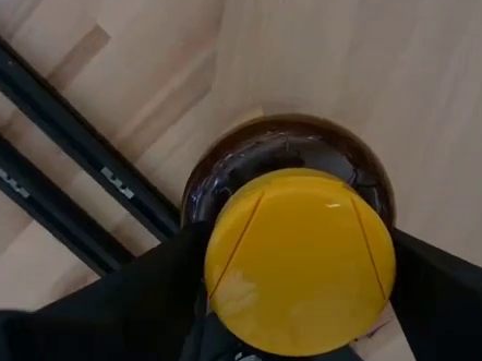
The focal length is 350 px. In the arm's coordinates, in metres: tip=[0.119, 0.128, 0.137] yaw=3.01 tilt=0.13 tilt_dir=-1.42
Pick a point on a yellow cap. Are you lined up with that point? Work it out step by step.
Yellow cap: at (300, 264)
Going straight down, the gripper lands at: (297, 246)
Gap right in the image ≈ 0.000 m
Gap up in the image ≈ 0.006 m, ignoring height (the point only appears below the landing spot because of the viewpoint)
Image right, in the arm's axes = (cos(yaw), sin(yaw)) = (cos(3.01), sin(3.01)) = (-0.991, 0.131)
Image up, in the arm's axes = (-sin(yaw), cos(yaw)) = (-0.131, -0.991)
Move = gap right * image right + gap up * image up = 0.000 * (-0.991, 0.131) + 0.006 * (-0.131, -0.991) = (-0.001, -0.006) m
Goal = tip + move = (0.119, 0.128) + (-0.001, -0.006) = (0.118, 0.122) m
Distance to move = sqrt((-0.001)^2 + (-0.006)^2) = 0.006 m
Lined up (within 0.02 m)? 0.006 < 0.02, so yes
